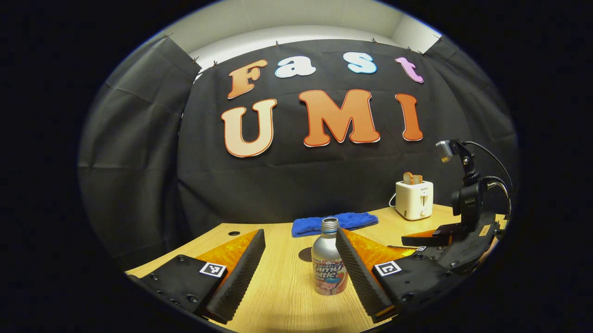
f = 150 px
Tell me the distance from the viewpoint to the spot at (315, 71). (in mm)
631 mm
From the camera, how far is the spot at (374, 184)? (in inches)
23.9 in
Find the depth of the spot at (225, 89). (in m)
0.715 m
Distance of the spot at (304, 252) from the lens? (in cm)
36.1 cm
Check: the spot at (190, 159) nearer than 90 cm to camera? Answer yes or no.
Yes
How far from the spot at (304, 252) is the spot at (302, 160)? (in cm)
40.1 cm
